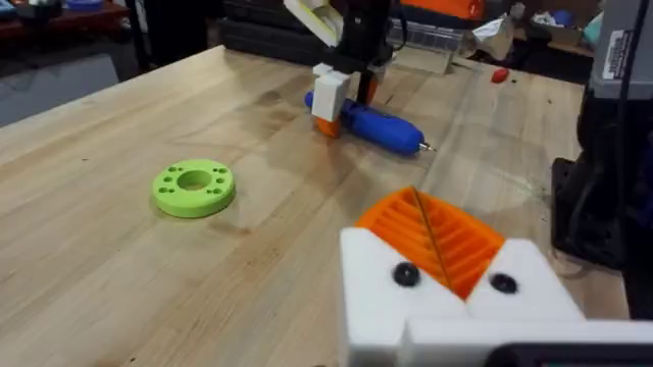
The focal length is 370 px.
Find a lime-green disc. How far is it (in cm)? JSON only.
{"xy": [194, 188], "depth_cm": 43.9}
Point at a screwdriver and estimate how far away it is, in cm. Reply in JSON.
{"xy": [384, 128], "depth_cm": 52.3}
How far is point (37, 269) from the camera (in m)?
0.337
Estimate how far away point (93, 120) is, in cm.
54.9
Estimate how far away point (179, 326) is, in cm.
30.5
